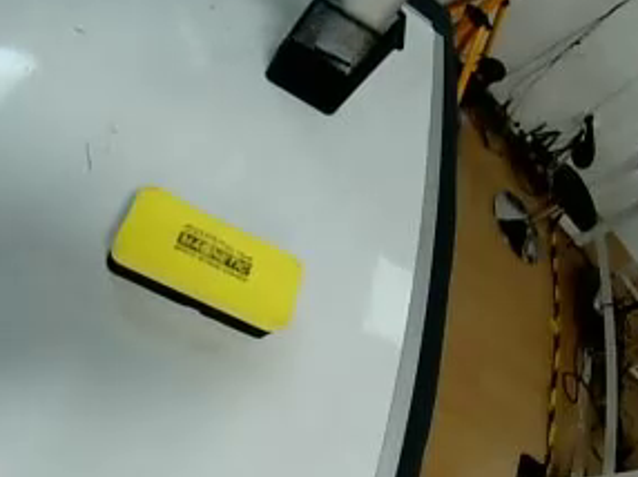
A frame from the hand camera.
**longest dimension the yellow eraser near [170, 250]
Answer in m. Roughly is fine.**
0.11

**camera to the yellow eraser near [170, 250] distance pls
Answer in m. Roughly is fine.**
0.25

